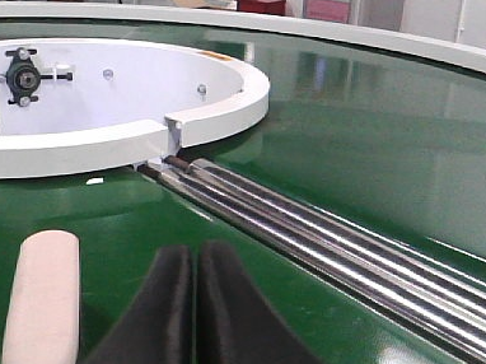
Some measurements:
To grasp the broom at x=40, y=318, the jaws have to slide left.
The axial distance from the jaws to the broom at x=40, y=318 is 170 mm.
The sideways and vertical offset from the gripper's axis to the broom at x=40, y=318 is 77 mm left and 138 mm down.
